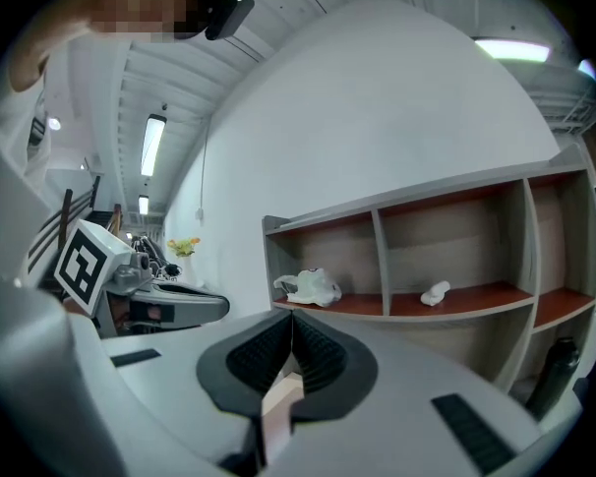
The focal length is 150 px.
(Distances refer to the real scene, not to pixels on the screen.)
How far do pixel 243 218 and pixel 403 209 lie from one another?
27.94 inches

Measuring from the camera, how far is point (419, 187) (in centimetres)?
30.0

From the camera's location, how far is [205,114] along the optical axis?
129.1cm

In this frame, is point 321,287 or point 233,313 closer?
point 321,287

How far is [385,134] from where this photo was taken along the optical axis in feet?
1.149

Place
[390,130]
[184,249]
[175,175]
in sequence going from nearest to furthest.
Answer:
[390,130] → [184,249] → [175,175]

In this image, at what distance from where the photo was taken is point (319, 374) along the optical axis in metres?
0.071

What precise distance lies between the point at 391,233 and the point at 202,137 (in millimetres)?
2164

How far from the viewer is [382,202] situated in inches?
10.00

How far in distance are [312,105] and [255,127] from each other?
1.314 ft

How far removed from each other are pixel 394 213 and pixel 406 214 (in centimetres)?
4.5

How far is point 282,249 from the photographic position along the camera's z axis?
49.4 cm

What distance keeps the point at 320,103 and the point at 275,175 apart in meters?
0.356

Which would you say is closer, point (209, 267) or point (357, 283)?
point (357, 283)

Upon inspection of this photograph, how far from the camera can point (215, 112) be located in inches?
48.45

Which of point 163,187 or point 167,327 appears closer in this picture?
point 167,327

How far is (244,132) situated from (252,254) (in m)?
0.773

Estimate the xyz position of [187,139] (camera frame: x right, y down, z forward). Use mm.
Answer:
(-1543, -1395, 1560)

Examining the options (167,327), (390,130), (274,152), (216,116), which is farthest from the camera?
(216,116)

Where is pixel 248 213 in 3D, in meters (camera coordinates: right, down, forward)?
(-0.254, -0.126, 0.733)

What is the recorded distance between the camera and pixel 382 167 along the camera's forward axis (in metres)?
0.365

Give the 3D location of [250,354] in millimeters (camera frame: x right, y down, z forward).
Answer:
(-25, 61, 65)

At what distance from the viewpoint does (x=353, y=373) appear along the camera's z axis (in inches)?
1.76
